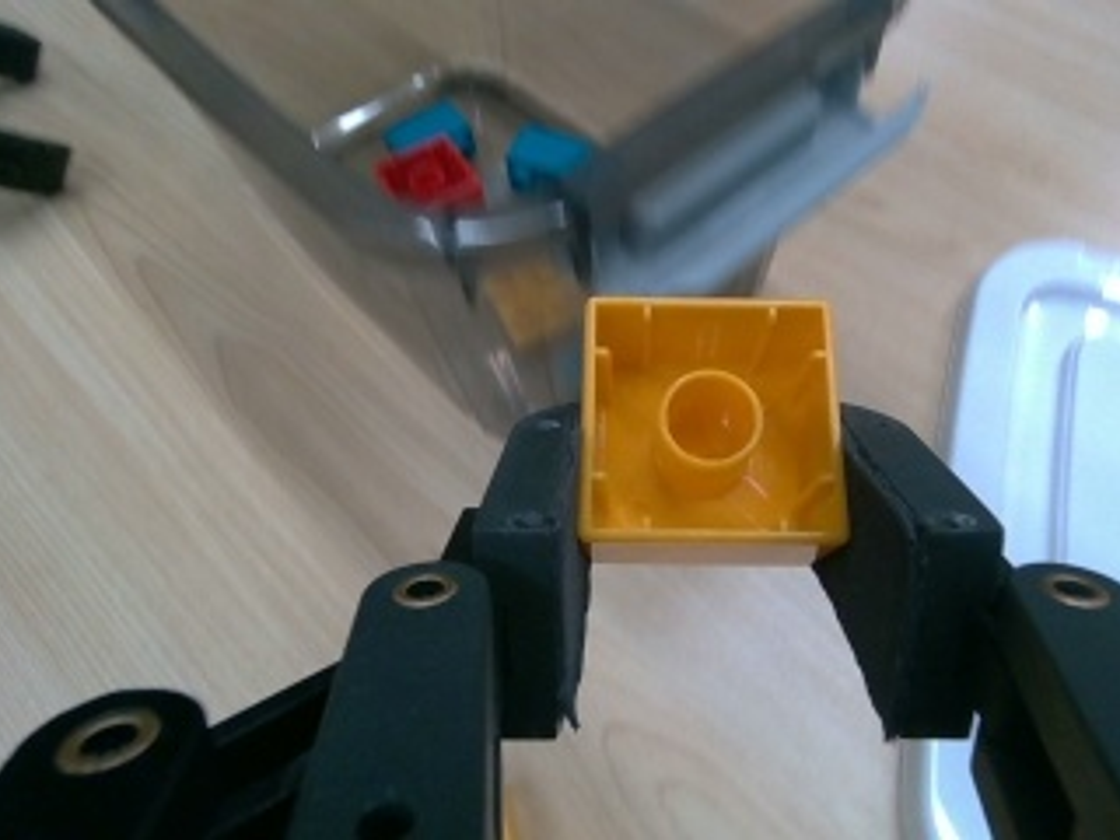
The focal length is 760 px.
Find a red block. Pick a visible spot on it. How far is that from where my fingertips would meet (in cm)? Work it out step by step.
Where the fingertips would meet: pixel (701, 477), depth ~ 11.2 cm
Red block: pixel (428, 176), depth ~ 29.3 cm
Forward = object depth - fingertip depth = 29.3 - 11.2 = 18.1 cm
Right of the fingertips ~ -9.1 cm
Down from the fingertips ~ -10.3 cm
Total distance = sqrt(forward**2 + right**2 + down**2) = sqrt(18.1**2 + (-9.1)**2 + (-10.3)**2) = 22.7 cm
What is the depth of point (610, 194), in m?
0.147
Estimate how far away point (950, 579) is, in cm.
7.2
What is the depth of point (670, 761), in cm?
21.1
